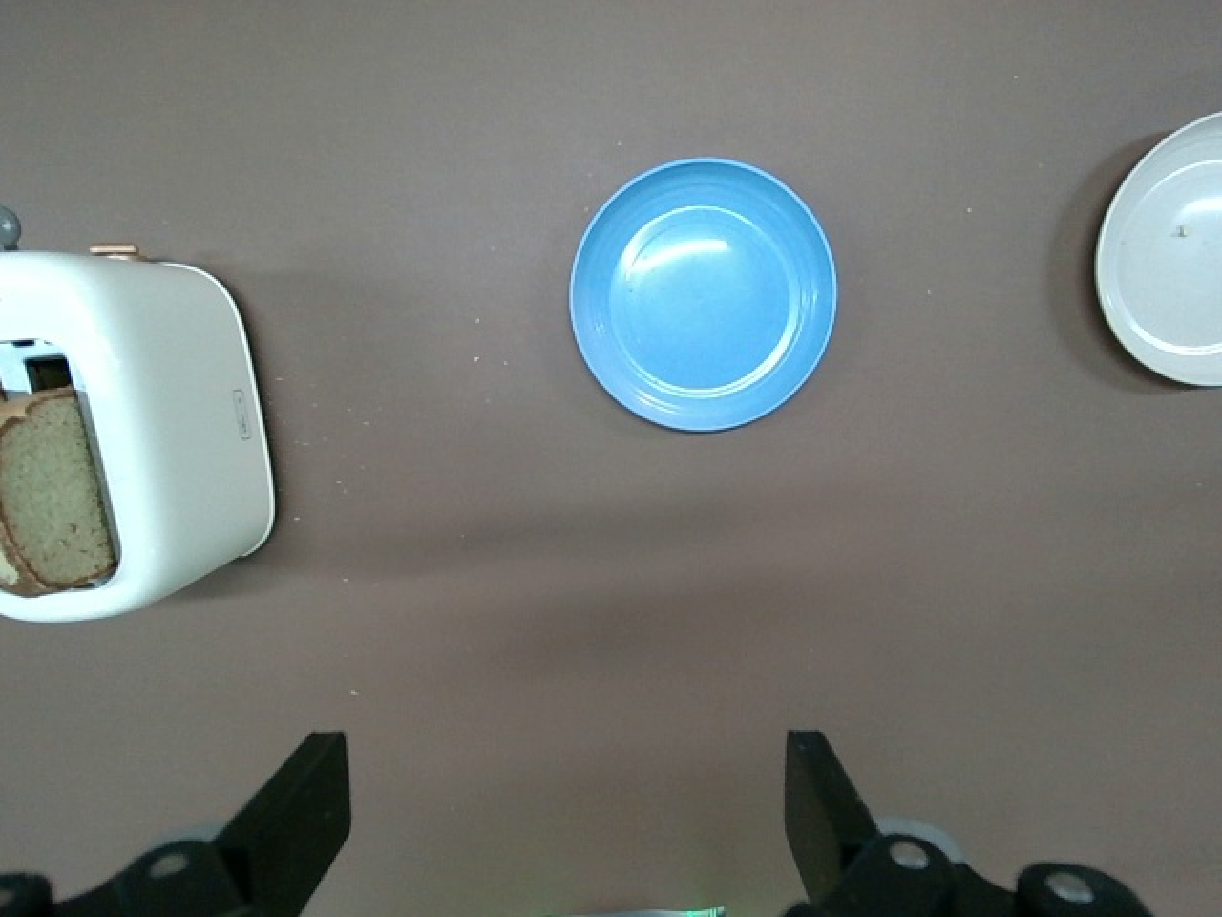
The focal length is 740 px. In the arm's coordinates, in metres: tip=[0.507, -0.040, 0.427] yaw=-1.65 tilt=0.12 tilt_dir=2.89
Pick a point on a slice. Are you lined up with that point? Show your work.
Slice: pixel (58, 545)
Where the gripper would land: (614, 432)
Offset right in the picture: about -0.310 m
Offset up in the picture: about -0.027 m
Picture right, in the arm's axes = (cos(yaw), sin(yaw)) = (cos(-1.65), sin(-1.65)) = (-0.079, -0.997)
Picture up, in the arm's axes = (-sin(yaw), cos(yaw)) = (0.997, -0.079)
Move = offset right * picture right + offset up * picture up = -0.310 * (-0.079, -0.997) + (-0.027) * (0.997, -0.079) = (-0.002, 0.311) m
Goal = tip + move = (0.507, -0.040) + (-0.002, 0.311) = (0.505, 0.271) m
Length of the move = sqrt((-0.002)^2 + 0.311^2) = 0.311 m
Lined up (within 0.02 m)? 0.311 >= 0.02, so no
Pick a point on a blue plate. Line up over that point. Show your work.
Blue plate: pixel (701, 291)
Where the gripper would land: (614, 432)
Offset right in the picture: about 0.069 m
Offset up in the picture: about 0.108 m
Picture right, in the arm's axes = (cos(yaw), sin(yaw)) = (cos(-1.65), sin(-1.65)) = (-0.079, -0.997)
Picture up, in the arm's axes = (-sin(yaw), cos(yaw)) = (0.997, -0.079)
Move = offset right * picture right + offset up * picture up = 0.069 * (-0.079, -0.997) + 0.108 * (0.997, -0.079) = (0.102, -0.077) m
Goal = tip + move = (0.507, -0.040) + (0.102, -0.077) = (0.609, -0.117) m
Length of the move = sqrt(0.102^2 + (-0.077)^2) = 0.128 m
Lined up already (within 0.02 m)? 0.128 >= 0.02, so no
